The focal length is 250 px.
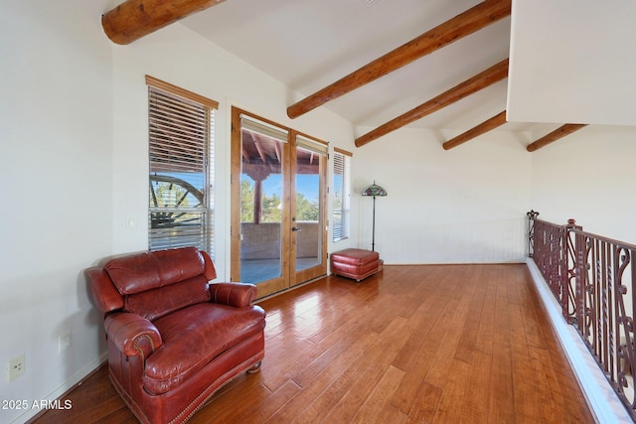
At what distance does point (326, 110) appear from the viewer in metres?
4.38

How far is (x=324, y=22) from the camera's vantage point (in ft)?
7.86

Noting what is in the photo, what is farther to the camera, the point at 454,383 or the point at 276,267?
the point at 276,267

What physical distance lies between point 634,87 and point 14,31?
5046 millimetres

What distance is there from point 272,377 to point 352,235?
3.73 m

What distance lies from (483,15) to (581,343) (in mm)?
2968

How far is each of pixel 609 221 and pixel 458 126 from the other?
3.53m

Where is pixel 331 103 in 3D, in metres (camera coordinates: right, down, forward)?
(0.23, -1.86, 4.25)

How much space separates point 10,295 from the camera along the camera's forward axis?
4.46ft

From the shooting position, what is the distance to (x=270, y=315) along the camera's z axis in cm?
286

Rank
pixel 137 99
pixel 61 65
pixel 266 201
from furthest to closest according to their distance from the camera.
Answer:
pixel 266 201, pixel 137 99, pixel 61 65

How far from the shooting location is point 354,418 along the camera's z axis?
1470mm

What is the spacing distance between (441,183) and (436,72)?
2783mm

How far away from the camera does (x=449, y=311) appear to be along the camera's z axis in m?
3.01

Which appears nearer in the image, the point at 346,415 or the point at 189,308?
the point at 346,415

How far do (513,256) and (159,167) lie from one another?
6818 mm

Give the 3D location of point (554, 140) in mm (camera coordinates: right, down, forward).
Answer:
(4799, -1455, 5016)

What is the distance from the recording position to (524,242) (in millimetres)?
5500

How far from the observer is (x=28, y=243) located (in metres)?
1.44

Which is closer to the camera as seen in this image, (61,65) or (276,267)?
(61,65)

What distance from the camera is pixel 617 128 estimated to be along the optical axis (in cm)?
492

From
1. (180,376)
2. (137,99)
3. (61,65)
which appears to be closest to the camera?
(180,376)

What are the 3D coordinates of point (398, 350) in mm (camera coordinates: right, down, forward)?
(716, 1221, 2180)
